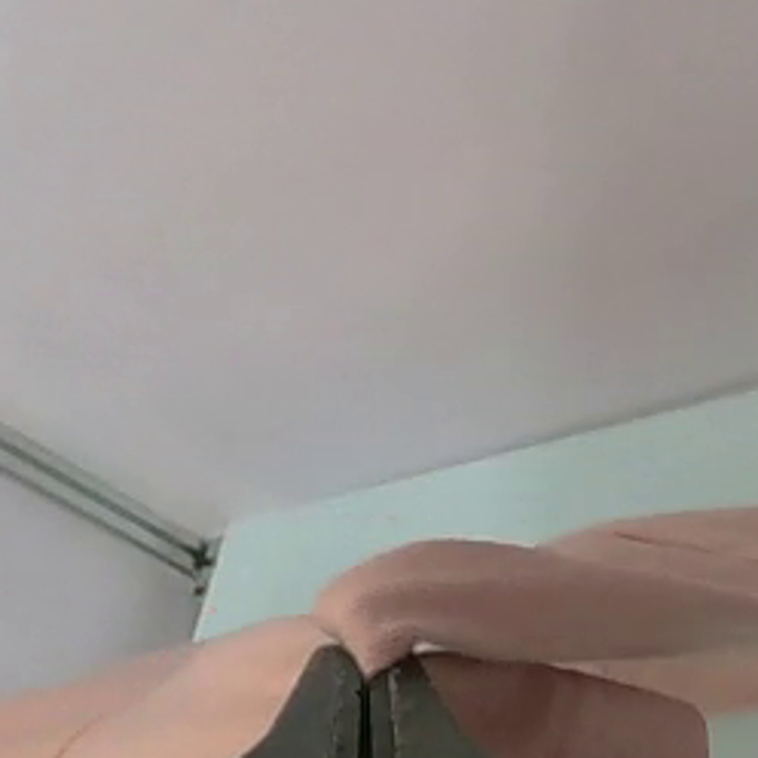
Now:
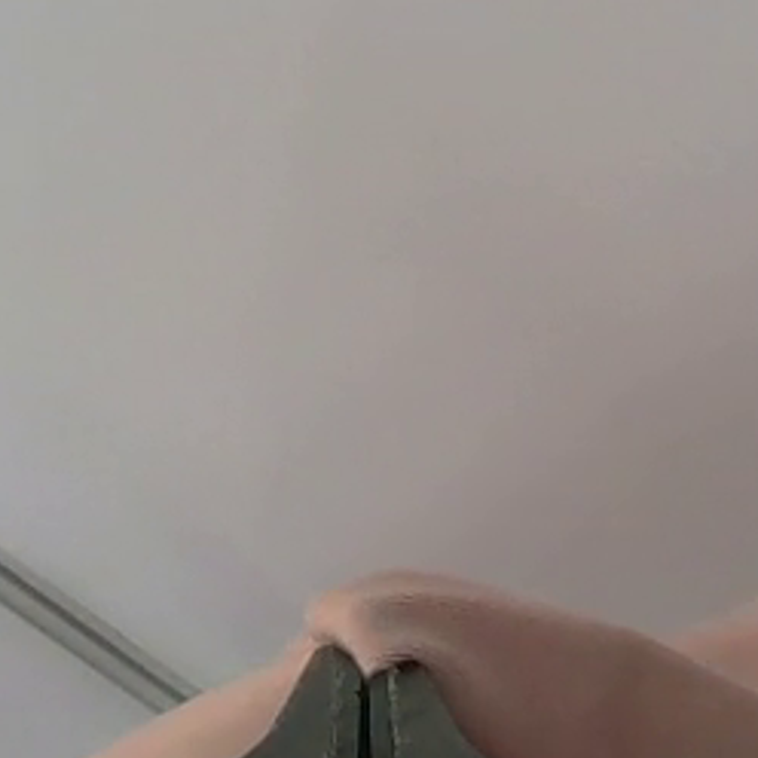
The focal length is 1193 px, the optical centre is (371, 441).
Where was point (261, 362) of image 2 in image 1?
out of view
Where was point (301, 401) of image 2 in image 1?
[45, 8]
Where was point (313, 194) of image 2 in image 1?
out of view
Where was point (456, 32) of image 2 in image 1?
out of view
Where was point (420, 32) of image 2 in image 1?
out of view
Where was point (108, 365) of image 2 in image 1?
out of view
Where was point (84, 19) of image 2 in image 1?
out of view
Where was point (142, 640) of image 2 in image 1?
out of view
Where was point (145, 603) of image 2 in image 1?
out of view
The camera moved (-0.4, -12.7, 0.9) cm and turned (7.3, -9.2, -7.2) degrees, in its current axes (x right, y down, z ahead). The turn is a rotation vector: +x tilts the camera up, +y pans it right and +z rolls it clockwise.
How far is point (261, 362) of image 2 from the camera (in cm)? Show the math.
Match in image 1: out of view, so can't triangulate
Estimated depth ≈ 59.8 cm
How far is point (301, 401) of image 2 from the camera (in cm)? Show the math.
Match in image 1: (45, 8)
Lens distortion: small
With the camera's turn undone = (45, 8) rotated by (-7.3, 9.2, 7.2) degrees = (295, 159)
Shift in y = 159 - 401 = -242 px
Pixels from centre = 159 - 441 = -282 px
Depth = (focal length · move down - pixels from centre · move ahead) / shift = (1193 · (-12.7) - (-282) · 0.9) / (-242) = (-15151.1 - (-253.8)) / (-242) = -14897.3 / (-242) = 61.6 cm
